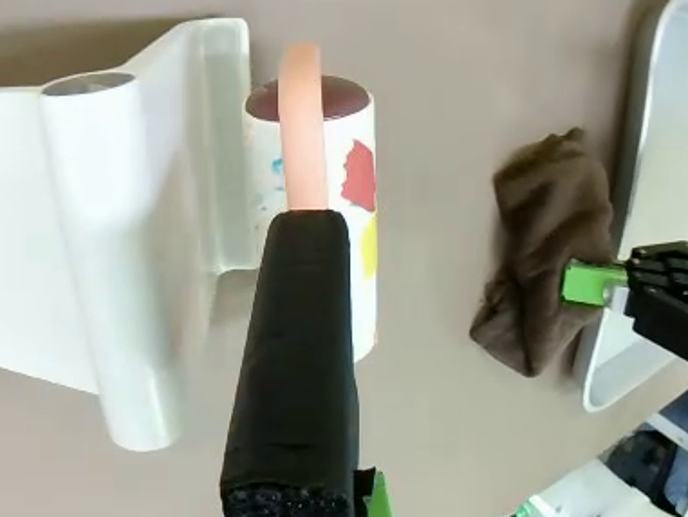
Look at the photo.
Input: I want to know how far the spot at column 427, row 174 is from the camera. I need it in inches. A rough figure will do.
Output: about 14 in
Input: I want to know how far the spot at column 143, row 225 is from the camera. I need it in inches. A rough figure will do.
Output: about 6 in
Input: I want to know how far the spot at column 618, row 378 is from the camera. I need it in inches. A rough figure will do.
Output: about 23 in
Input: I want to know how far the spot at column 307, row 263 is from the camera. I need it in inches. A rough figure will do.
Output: about 6 in
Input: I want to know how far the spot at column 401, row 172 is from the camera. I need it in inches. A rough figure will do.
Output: about 13 in
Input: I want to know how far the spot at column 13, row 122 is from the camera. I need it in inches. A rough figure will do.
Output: about 6 in
